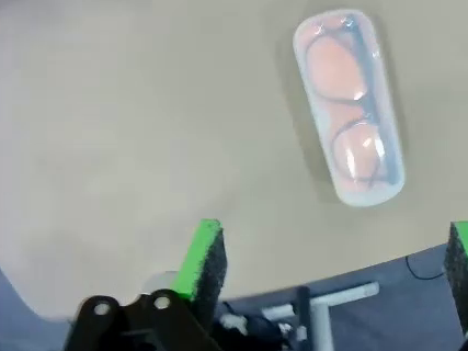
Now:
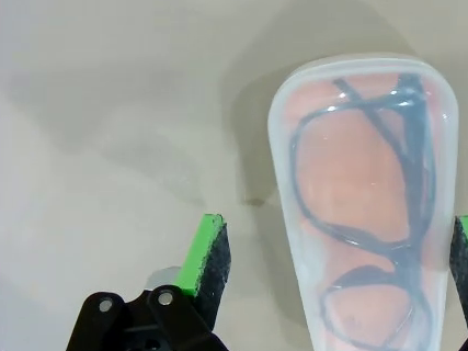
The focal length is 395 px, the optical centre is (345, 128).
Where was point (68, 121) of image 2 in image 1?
[171, 85]
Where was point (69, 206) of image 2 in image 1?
[173, 140]
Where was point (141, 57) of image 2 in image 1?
[211, 41]
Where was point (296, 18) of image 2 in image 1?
[282, 6]
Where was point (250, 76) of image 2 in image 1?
[267, 37]
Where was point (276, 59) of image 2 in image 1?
[278, 27]
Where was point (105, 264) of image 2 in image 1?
[197, 175]
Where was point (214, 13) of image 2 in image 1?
[244, 12]
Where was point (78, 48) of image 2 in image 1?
[174, 44]
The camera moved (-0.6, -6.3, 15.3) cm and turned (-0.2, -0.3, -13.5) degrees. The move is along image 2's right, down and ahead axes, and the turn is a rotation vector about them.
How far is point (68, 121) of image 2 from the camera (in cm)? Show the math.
Same point in image 1: (171, 85)
Lens distortion: too large to triangulate
Depth ≈ 14.1 cm
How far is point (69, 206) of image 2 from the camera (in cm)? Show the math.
Same point in image 1: (173, 140)
Lens distortion: too large to triangulate
Depth ≈ 15.8 cm
